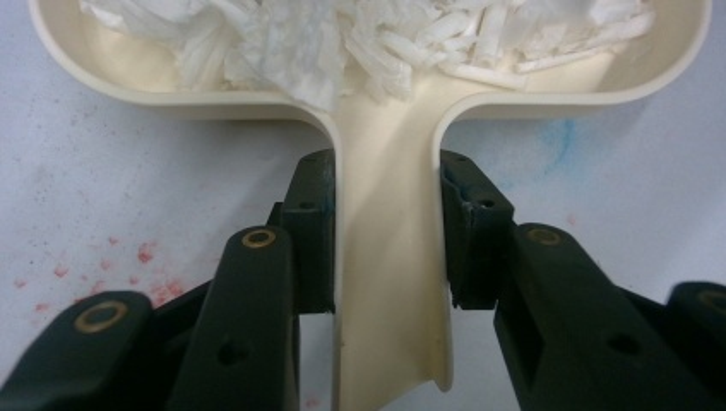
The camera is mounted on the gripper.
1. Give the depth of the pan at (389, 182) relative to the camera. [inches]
I'd say 3.7 inches.
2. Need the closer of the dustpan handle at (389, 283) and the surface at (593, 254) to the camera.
It's the dustpan handle at (389, 283).
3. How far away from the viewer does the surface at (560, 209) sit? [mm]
Depth: 131 millimeters.
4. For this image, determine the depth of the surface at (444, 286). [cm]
The surface at (444, 286) sits about 8.5 centimeters away.
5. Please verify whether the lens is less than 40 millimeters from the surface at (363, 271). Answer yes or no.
no
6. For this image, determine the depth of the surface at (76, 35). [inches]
Estimated at 3.5 inches.
